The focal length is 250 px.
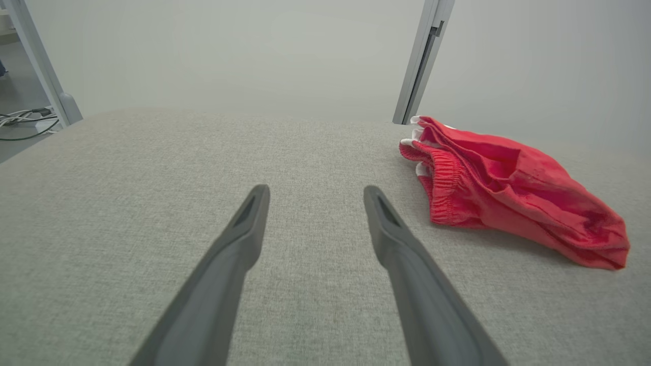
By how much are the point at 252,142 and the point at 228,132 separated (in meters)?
0.050

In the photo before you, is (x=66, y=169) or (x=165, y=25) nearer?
(x=66, y=169)

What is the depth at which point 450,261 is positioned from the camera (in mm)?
192

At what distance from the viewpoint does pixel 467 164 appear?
19.9 centimetres

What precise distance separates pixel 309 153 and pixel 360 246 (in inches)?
5.66

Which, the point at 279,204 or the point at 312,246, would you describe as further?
the point at 279,204

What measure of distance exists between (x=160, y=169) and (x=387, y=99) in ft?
1.926

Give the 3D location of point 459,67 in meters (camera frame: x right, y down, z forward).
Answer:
(0.346, -0.277, 0.642)

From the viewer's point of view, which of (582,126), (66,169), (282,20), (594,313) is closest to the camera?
(594,313)

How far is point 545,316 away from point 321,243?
16.4cm

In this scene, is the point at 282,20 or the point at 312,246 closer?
the point at 312,246

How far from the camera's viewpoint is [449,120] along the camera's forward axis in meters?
0.723

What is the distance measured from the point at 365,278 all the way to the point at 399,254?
0.114m

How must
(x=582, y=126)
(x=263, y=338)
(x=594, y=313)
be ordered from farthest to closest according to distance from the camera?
(x=582, y=126), (x=594, y=313), (x=263, y=338)

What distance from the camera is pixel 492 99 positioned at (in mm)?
681

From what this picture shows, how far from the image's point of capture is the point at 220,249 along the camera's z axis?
7.4 centimetres

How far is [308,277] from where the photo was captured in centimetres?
17.4

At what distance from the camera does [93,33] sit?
2.077 ft

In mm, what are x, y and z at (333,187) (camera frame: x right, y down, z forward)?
(8, 13, 253)

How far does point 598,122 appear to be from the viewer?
0.685 metres

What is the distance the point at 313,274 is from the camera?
17.6 cm

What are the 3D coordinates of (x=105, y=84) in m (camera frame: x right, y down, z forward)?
(-0.664, -0.270, 0.719)

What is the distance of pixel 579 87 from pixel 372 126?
0.667 meters
